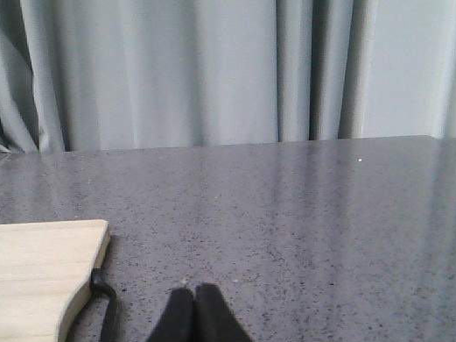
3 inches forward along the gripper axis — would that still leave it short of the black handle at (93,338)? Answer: Yes.
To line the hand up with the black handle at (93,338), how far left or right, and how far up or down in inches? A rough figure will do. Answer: left 2, down 4
